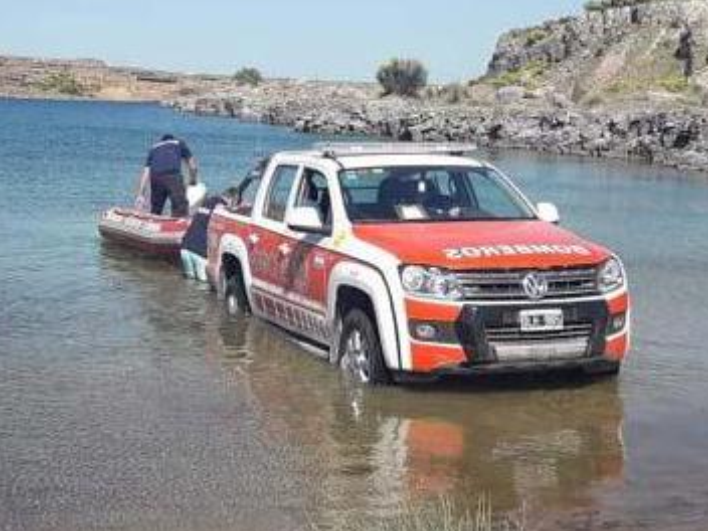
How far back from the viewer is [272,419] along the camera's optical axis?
9485 mm

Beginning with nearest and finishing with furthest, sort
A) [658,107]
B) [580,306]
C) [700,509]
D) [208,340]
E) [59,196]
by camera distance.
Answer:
[700,509] → [580,306] → [208,340] → [59,196] → [658,107]

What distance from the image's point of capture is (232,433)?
9.10m

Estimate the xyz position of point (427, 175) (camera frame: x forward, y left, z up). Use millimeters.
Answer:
(11488, -668, 818)

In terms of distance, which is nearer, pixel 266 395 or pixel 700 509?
pixel 700 509

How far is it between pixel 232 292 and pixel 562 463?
19.2 ft

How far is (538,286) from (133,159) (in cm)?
3939

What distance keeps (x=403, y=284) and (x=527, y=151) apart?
42.4 metres

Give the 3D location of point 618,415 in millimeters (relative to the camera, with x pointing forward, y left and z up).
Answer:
(9753, -2039, -1158)

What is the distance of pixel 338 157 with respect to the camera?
1144 cm

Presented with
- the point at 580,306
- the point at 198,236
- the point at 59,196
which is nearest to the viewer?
the point at 580,306

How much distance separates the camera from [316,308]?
10.9 meters

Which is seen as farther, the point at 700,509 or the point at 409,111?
the point at 409,111

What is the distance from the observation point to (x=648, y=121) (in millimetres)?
48828

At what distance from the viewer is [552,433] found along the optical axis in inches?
361

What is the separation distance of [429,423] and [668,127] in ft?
132

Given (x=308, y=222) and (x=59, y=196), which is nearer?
(x=308, y=222)

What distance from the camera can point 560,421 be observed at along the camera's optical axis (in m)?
9.50

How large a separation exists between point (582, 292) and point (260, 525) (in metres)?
3.67

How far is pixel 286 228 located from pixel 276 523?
480 cm

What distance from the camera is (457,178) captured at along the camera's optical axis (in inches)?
458

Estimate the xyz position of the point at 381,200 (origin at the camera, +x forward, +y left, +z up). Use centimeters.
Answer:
(1120, -24, 58)

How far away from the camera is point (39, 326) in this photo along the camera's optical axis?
12964 millimetres
